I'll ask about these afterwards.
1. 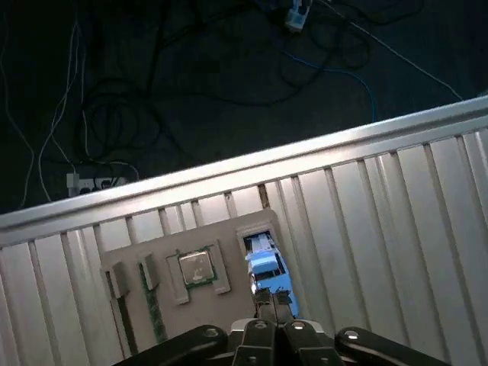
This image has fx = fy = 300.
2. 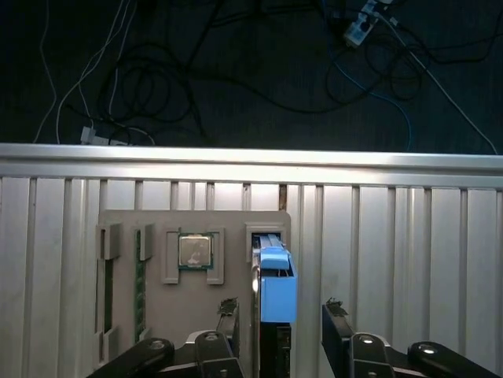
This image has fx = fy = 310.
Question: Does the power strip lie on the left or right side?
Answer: right

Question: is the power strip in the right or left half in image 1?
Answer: left

